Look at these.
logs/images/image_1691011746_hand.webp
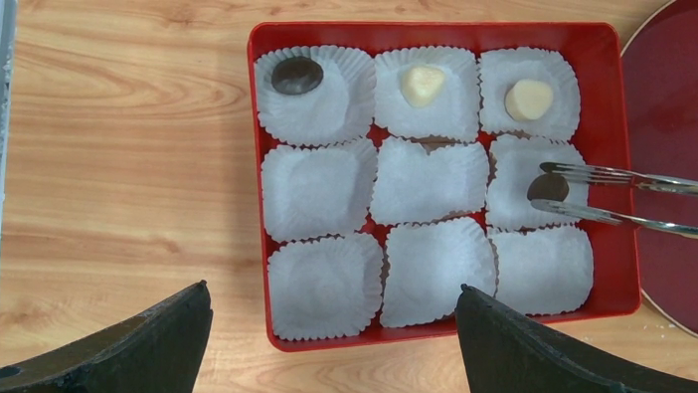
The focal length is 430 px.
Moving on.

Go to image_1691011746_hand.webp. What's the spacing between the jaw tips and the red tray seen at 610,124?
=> 0.266 m
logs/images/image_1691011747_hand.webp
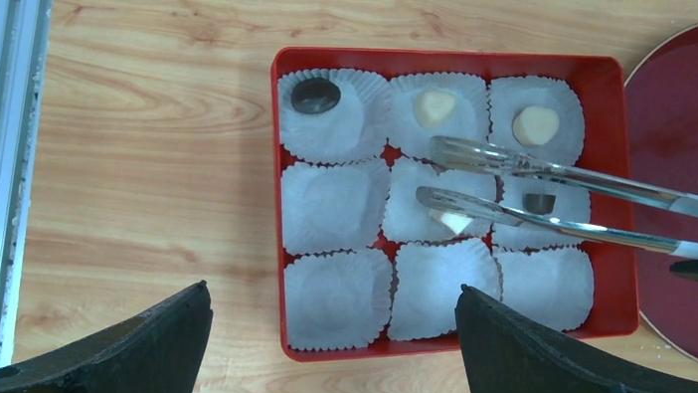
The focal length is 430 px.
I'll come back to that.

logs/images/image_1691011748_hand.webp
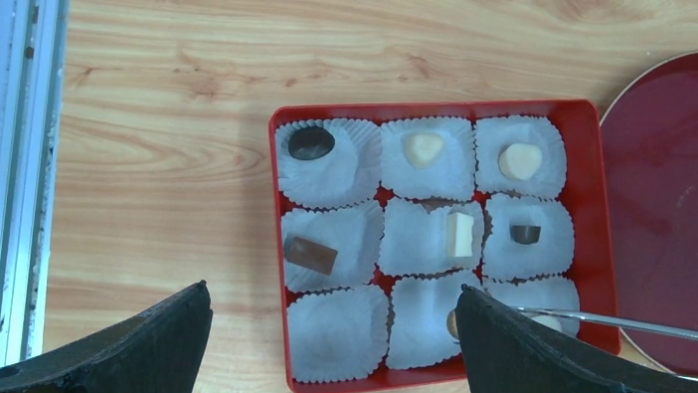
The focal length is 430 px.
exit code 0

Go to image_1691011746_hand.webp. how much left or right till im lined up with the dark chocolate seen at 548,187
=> right: 0.158 m
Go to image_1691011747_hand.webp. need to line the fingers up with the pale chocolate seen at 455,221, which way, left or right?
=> right
